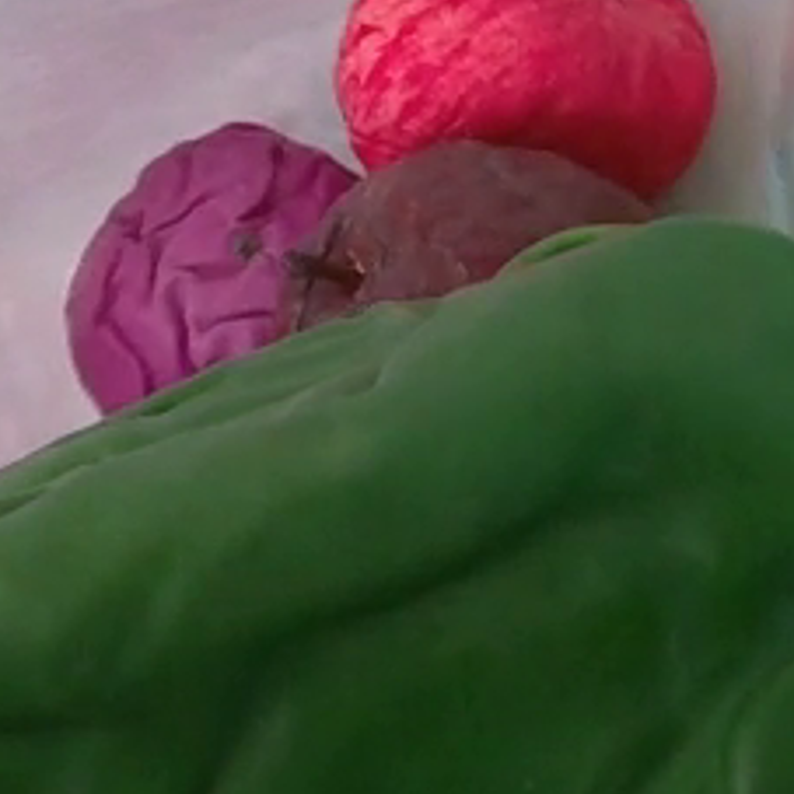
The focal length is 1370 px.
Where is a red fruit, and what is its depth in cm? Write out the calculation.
Location: (515, 22)
Opposite edges: (353, 11), (708, 48)
Span in pixels = √((708 − 353)² + (48 − 11)²) = 357 px
Actual span ≈ 6.8 cm
Distance from the camera = focal length × actual span ÷ span in pixels = 1370 × 6.8 ÷ 357 = 26.1 cm
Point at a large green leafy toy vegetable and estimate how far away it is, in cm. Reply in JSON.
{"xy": [438, 680], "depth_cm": 8.0}
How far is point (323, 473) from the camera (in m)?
0.082
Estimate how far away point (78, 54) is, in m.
0.428
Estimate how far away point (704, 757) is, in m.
0.082
